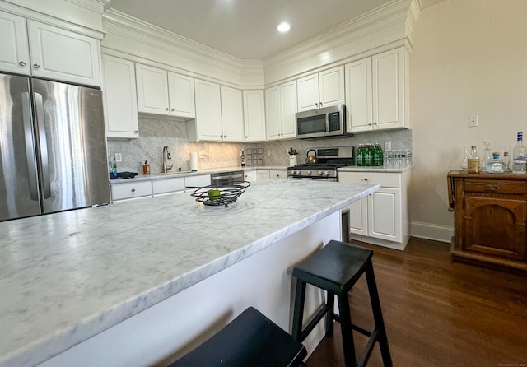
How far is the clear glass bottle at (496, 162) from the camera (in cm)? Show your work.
Edge pixels: (495, 152), (495, 173)
Real size ≈ 19.8 cm
Apparent size = 173 − 152 = 21 px
Focal length ≈ 250 px
Distance from the camera = focal length × real size / apparent size = 250 × 19.8 / 21 = 235.7 cm
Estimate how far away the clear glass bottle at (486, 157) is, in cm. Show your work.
Edge pixels: (488, 141), (484, 170)
Real size ≈ 30.9 cm
Apparent size = √((488 − 484)² + (170 − 141)²) = 29 px
Distance from the camera = focal length × real size / apparent size = 250 × 30.9 / 29 = 266.4 cm
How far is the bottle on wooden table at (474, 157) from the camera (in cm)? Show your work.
Edge pixels: (472, 145), (473, 173)
Real size ≈ 26.9 cm
Apparent size = √((473 − 472)² + (173 − 145)²) = 28 px
Distance from the camera = focal length × real size / apparent size = 250 × 26.9 / 28 = 240.2 cm
